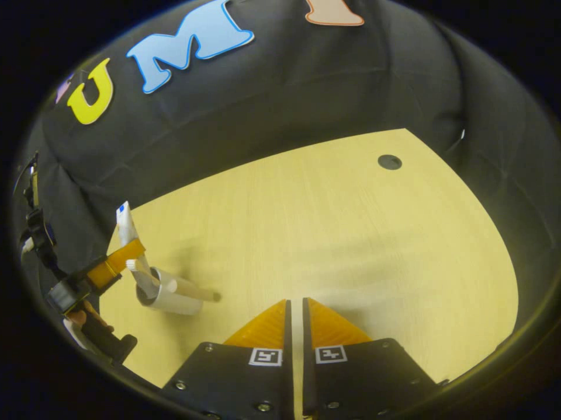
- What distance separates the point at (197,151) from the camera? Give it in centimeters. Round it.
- Approx. 52 centimetres
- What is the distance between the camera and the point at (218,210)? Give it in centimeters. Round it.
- Approx. 43 centimetres
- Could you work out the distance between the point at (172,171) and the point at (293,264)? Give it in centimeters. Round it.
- Approx. 55 centimetres
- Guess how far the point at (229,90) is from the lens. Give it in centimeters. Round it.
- Approx. 38 centimetres
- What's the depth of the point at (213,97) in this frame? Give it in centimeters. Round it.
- Approx. 39 centimetres
